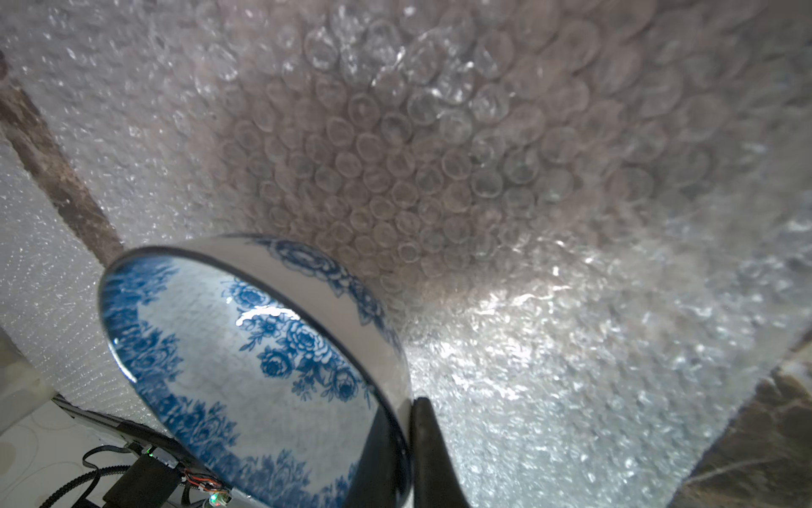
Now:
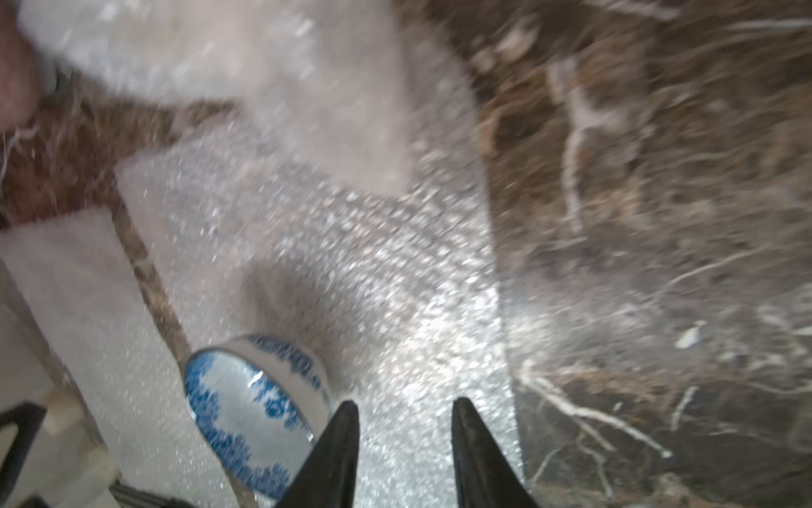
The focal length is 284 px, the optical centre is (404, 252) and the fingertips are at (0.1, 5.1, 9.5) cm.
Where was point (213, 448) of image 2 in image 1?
[176, 420]
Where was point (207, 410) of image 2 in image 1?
[157, 365]
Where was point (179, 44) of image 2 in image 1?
out of view
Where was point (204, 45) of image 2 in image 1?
out of view
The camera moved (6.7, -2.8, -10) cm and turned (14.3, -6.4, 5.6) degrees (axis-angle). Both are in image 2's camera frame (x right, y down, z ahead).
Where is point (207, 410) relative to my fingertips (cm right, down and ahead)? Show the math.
Same point in image 1: (157, 365)
Lens distortion: small, but non-square pixels can throw off triangulation
Depth by eye ≈ 21.0 cm
Right of the camera ≈ -14.6 cm
Down from the camera ≈ 10.9 cm
Offset = (right, down, depth) − fingertips = (-14.6, 10.9, 21.0) − (0.1, 5.1, 9.5) = (-14.7, 5.8, 11.5) cm
Between the fingers? no
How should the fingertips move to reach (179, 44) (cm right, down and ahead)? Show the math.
Same point in image 1: out of view, so can't triangulate
Depth by eye ≈ 9.8 cm
Right of the camera ≈ -7.8 cm
Down from the camera ≈ -6.7 cm
Offset = (right, down, depth) − fingertips = (-7.8, -6.7, 9.8) − (0.1, 5.1, 9.5) = (-7.9, -11.8, 0.3) cm
Between the fingers? no
